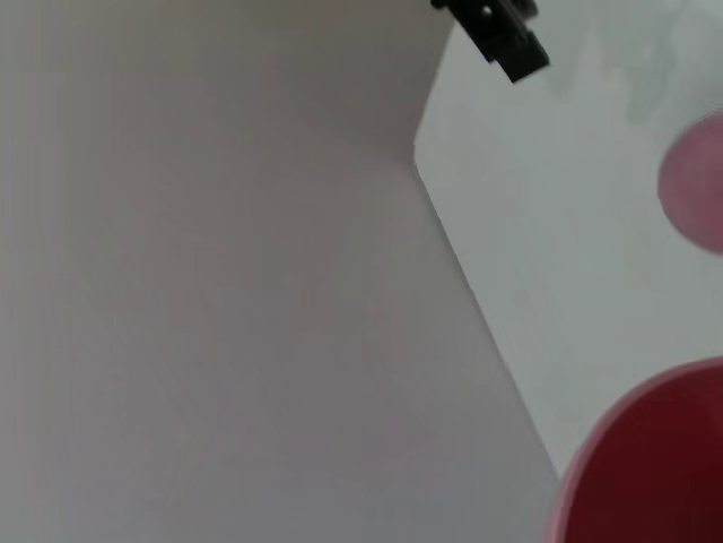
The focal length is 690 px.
Along the camera's viewing axis, the spot at (157, 192) is 572 mm out.
Depth-wise, of the spot at (644, 117) and the spot at (179, 389), the nearer is the spot at (644, 117).
A straight line from the spot at (157, 192) to the spot at (129, 472) would be 235 mm long.
